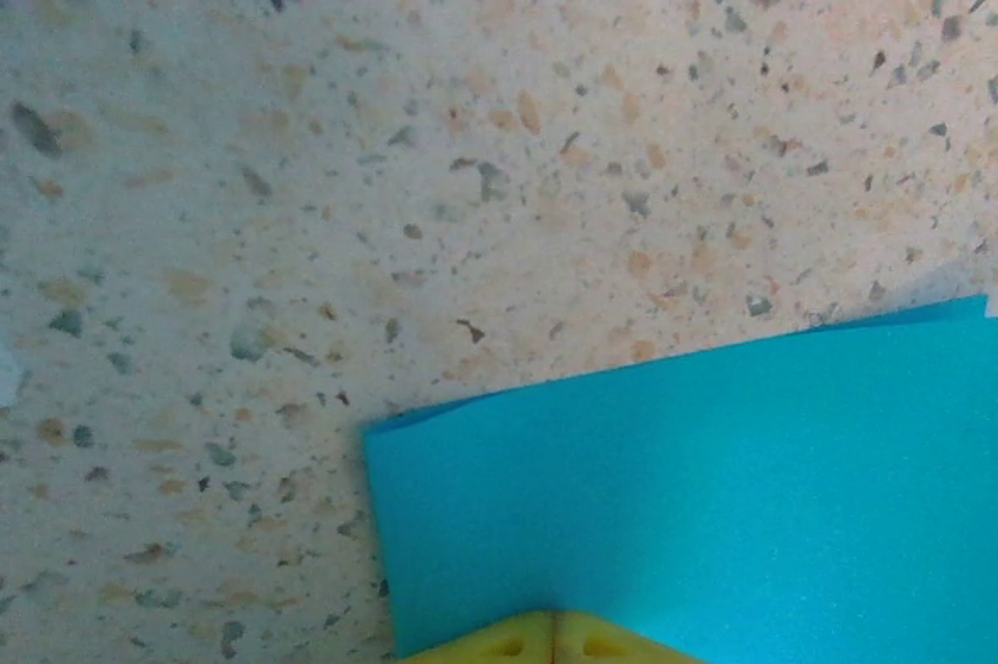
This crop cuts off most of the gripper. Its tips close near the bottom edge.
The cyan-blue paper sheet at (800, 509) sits 4.3 cm from the gripper's fingertips.
